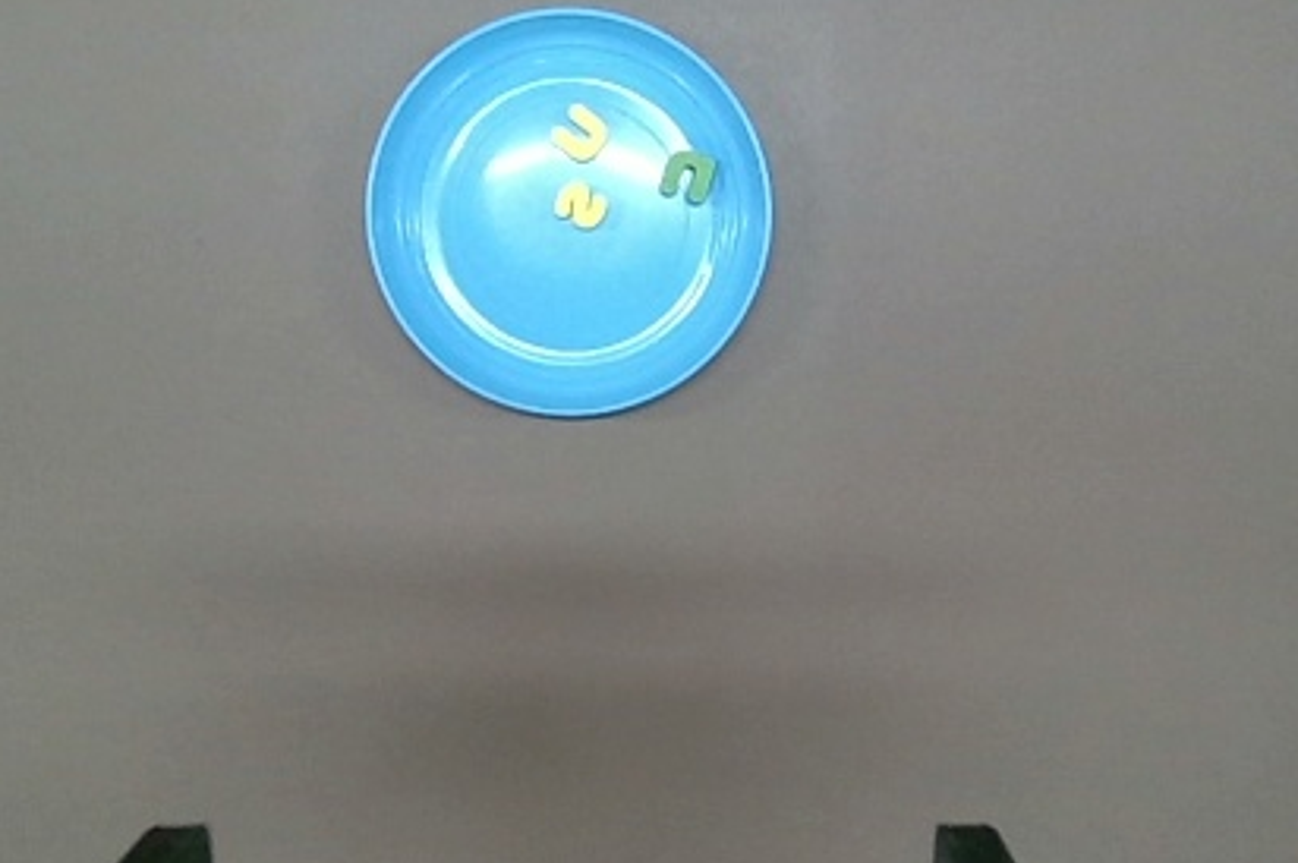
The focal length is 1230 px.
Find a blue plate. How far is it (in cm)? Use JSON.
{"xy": [565, 184], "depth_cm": 61.3}
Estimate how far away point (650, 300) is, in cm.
61.8
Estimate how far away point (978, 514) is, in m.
0.639
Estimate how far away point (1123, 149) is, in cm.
62.4
